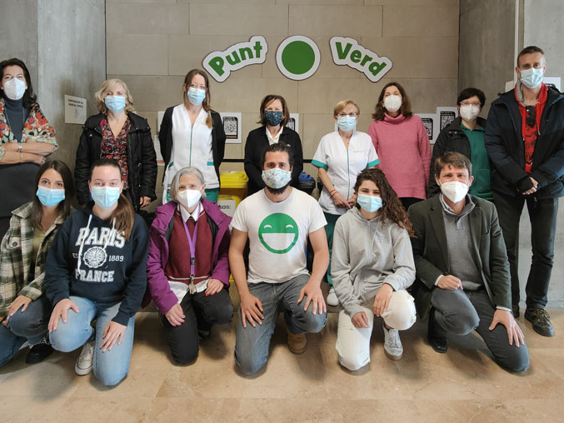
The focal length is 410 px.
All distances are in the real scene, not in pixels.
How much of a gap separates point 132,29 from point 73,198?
2.86 meters

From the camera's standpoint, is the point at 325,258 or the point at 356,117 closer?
the point at 325,258

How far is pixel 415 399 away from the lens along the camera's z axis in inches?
83.7

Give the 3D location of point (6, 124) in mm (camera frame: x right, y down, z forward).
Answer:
(-1903, -601, 2821)

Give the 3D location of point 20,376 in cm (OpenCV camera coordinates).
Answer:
(-147, 93, 229)

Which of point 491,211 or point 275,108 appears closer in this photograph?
point 491,211

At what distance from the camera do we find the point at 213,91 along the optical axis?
4.75 m

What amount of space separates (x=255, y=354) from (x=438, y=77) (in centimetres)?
390

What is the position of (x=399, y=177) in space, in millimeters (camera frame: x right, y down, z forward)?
(968, -278, 3419)

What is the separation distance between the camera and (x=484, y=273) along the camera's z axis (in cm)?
265

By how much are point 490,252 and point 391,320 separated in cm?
81

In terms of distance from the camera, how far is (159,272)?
2.51m

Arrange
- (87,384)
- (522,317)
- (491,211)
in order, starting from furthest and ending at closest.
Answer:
1. (522,317)
2. (491,211)
3. (87,384)

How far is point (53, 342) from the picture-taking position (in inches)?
87.0

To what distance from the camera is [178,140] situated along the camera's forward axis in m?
3.28

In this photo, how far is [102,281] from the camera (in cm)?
238

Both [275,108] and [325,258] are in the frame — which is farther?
[275,108]

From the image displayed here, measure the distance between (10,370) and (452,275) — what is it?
9.00ft

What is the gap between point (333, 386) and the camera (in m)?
2.23

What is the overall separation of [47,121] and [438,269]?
2.93m

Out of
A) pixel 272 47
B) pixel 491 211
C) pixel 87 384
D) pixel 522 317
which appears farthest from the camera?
pixel 272 47

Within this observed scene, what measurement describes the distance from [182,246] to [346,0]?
11.8 ft

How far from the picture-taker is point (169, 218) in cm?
260
